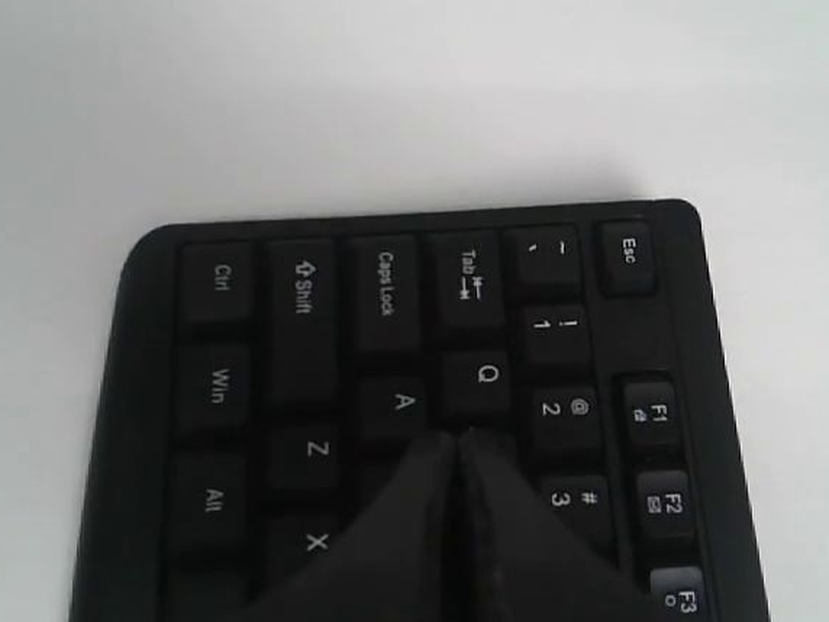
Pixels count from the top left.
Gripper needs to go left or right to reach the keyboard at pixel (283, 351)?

left

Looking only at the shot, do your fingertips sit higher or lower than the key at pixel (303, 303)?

lower

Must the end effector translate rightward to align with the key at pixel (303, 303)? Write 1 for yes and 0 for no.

0

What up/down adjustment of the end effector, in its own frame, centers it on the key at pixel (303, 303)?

up 2.0 centimeters

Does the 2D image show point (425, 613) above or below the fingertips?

below

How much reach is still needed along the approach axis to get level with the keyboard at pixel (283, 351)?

4.5 centimeters

